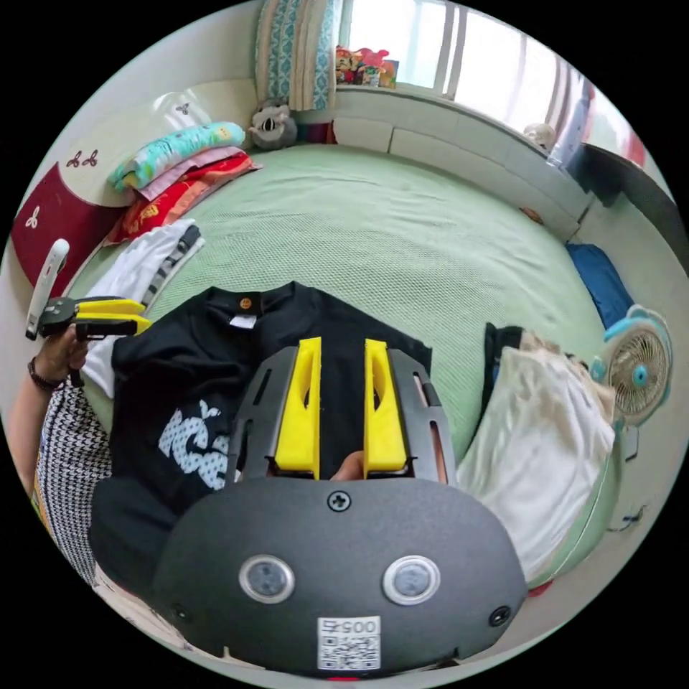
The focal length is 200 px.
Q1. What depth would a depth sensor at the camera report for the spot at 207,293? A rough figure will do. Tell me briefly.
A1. 0.28 m from the camera.

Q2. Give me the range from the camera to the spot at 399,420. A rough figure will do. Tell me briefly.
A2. I'd estimate 0.07 m.

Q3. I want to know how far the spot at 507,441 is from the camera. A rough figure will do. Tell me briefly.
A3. Its depth is about 0.14 m.

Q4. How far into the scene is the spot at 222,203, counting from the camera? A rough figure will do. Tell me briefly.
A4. 0.47 m.

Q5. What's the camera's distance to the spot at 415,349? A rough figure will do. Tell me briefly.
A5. 0.27 m.

